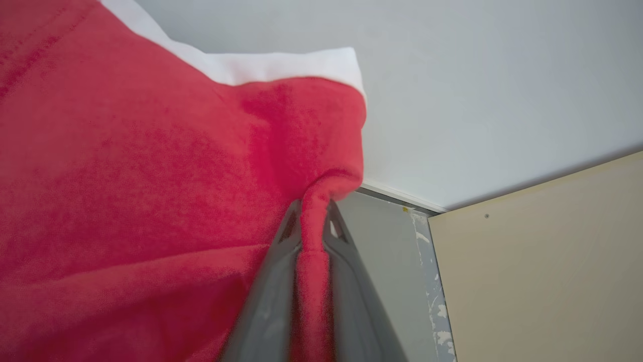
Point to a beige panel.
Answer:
(543,261)

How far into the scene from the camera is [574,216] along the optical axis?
1.523ft

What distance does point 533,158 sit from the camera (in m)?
0.469

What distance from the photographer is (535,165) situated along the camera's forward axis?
49.6 cm

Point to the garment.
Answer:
(150, 200)

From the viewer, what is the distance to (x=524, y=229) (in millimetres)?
531

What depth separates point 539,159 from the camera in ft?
1.557

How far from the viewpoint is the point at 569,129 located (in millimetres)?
391

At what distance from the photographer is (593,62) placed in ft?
0.911

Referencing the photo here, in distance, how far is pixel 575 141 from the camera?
413mm
